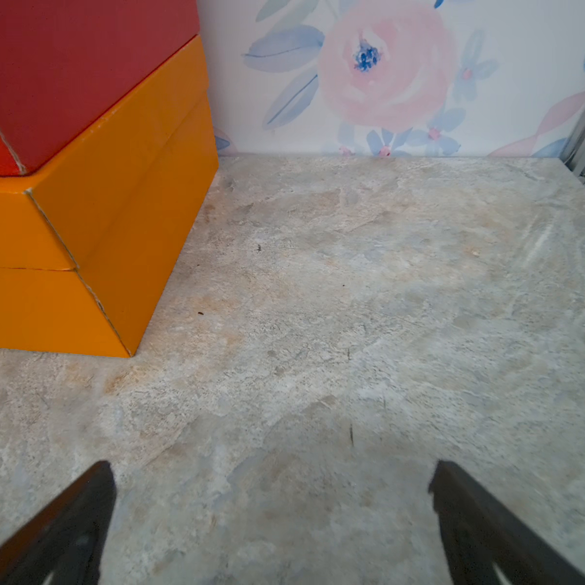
How far forward must the end effector still travel before its fingertips draw even with the bottom orange shoebox at (x=21, y=263)? Reply in plain English.
Answer: The remaining forward travel before the fingers are even with the bottom orange shoebox at (x=21, y=263) is 82 millimetres.
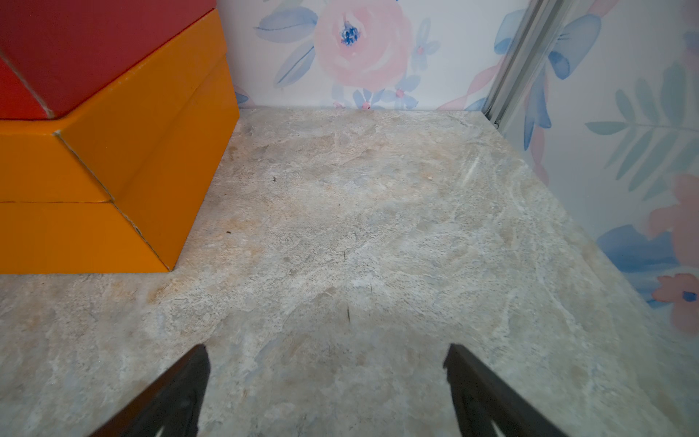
How far forward must the end effector still travel before its fingertips draw even with the bottom orange box at (x=56, y=237)? Reply in plain English.
Answer: The remaining forward travel before the fingers are even with the bottom orange box at (x=56, y=237) is 74 millimetres.
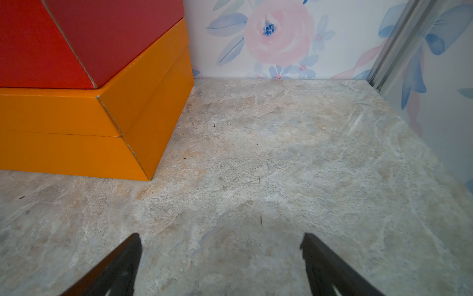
How far forward must the end effector still travel before its fingertips draw even with the bottom orange shoebox at (x=94, y=133)? Reply in plain English.
Answer: The remaining forward travel before the fingers are even with the bottom orange shoebox at (x=94, y=133) is 82 millimetres.
